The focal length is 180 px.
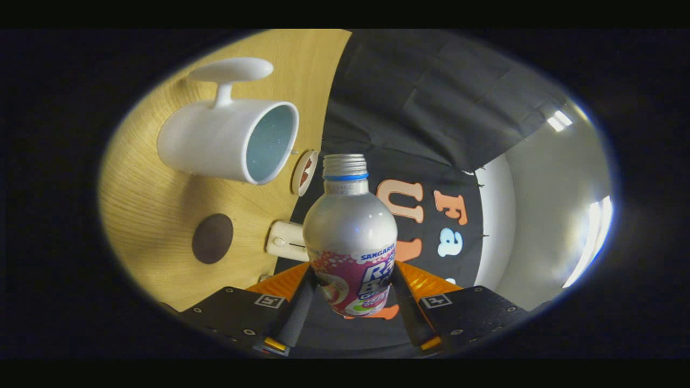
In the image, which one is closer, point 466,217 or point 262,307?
point 262,307

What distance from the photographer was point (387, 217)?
0.107 meters

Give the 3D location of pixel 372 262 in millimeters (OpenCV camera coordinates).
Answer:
(14, 43, 101)

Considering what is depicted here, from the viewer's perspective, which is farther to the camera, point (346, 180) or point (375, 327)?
point (375, 327)

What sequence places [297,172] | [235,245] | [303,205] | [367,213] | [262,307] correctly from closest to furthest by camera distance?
[262,307] < [367,213] < [235,245] < [297,172] < [303,205]

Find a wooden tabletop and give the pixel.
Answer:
(156, 210)

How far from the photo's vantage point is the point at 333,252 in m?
0.098

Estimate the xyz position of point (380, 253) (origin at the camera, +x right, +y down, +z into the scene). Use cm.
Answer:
(1.8, 3.6, 10.1)

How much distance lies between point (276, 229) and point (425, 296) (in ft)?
1.657

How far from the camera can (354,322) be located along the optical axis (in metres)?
0.734

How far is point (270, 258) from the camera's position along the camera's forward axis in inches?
23.68

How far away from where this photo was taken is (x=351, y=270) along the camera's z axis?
101 mm

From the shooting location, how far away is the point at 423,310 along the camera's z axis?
6.7 cm

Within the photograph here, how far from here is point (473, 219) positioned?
3.455 ft

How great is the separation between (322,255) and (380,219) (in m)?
0.043

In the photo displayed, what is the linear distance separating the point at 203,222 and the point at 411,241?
95.5 cm

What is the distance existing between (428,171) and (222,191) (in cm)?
115.2

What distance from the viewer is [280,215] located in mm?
599
